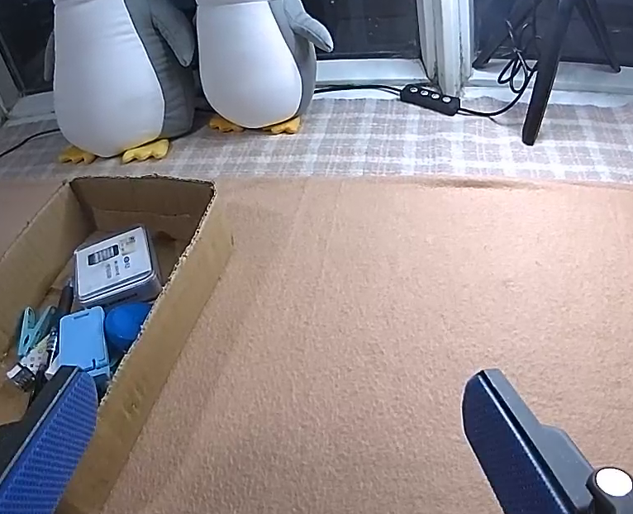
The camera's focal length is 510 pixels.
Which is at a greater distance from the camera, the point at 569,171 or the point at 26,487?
point at 569,171

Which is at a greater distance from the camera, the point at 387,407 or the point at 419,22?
point at 419,22

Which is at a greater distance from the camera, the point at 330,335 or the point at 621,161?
point at 621,161

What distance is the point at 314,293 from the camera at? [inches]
15.1

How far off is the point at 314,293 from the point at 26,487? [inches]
12.4

